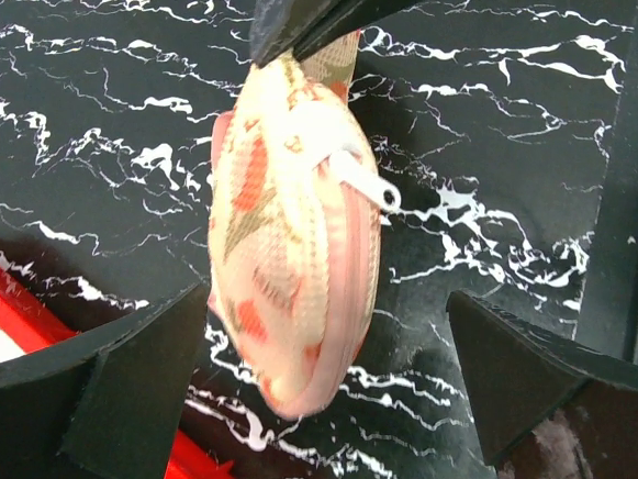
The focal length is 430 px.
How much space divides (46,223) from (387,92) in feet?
1.046

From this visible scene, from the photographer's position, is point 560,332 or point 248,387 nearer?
point 560,332

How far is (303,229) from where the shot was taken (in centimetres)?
11.8

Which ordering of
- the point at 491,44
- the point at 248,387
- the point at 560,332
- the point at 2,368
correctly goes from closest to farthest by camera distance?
the point at 2,368 → the point at 560,332 → the point at 248,387 → the point at 491,44

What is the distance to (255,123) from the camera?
139 millimetres

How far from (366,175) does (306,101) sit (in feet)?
0.099

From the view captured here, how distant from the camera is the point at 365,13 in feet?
0.396

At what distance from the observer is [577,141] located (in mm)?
298

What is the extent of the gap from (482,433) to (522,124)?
0.864ft

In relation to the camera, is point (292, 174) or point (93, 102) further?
point (93, 102)

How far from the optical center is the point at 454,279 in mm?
291

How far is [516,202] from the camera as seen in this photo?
11.65 inches

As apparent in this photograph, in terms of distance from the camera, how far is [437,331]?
0.284 metres

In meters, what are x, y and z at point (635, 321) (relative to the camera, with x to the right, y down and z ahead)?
(0.205, 0.053, 0.267)

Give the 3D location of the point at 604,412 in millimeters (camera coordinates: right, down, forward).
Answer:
(43, 26, 63)

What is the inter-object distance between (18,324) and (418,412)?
0.848ft

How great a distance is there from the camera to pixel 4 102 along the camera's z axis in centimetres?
44.5
